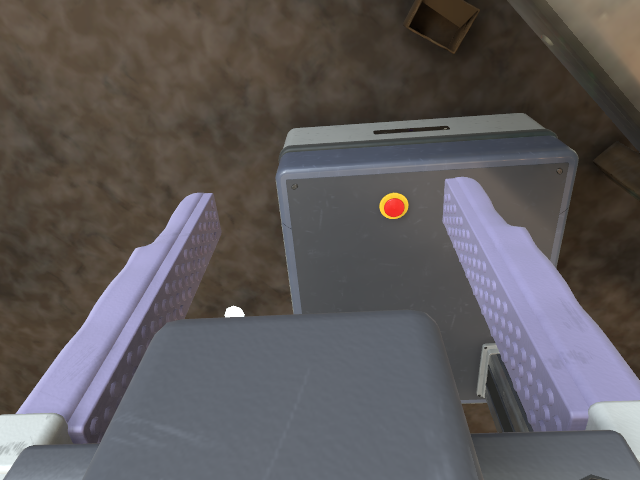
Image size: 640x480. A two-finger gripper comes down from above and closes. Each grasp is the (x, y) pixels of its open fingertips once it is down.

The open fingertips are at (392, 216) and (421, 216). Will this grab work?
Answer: No

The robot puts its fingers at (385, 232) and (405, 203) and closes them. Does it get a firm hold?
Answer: No

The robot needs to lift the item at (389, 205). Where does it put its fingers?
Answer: [[369, 203], [418, 209]]

